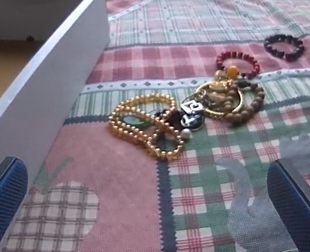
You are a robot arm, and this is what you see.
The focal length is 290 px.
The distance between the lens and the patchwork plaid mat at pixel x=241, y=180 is 29 cm.
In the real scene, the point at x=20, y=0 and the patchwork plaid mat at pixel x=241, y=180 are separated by 45 cm, point to point.
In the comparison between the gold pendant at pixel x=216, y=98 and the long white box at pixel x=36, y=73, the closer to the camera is the long white box.
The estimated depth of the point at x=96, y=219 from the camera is 26 cm.
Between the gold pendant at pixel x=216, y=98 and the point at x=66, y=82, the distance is 19 cm.
